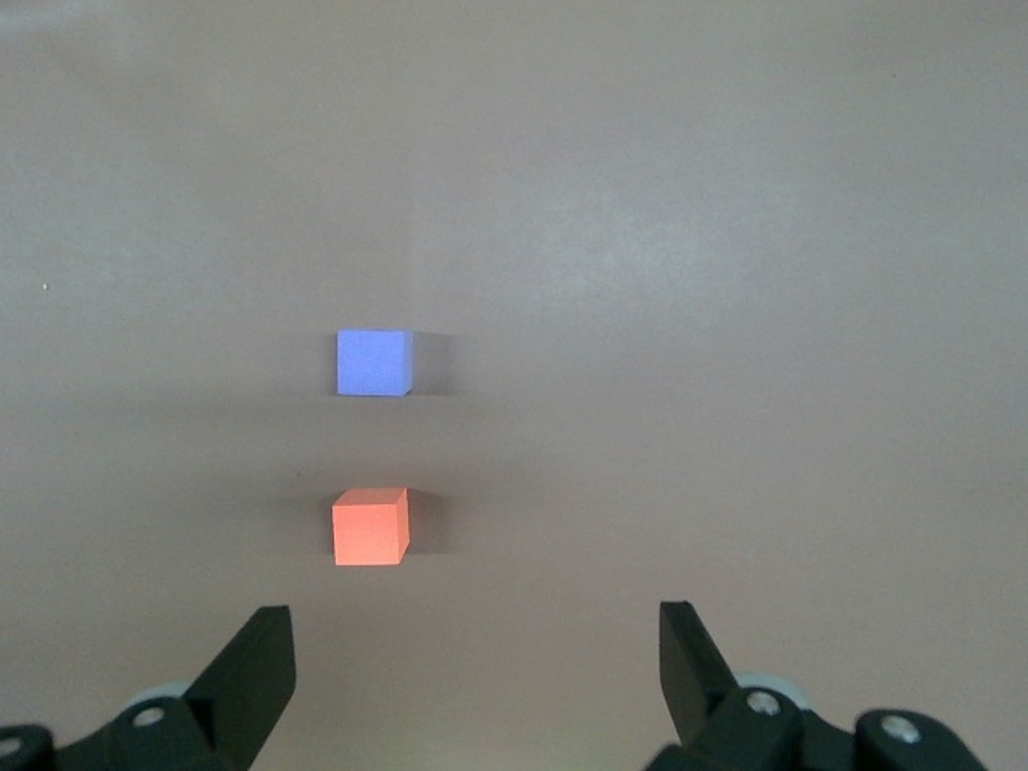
Query: Can the hand, opened 10 cm, get around the orange block?
Result: Yep
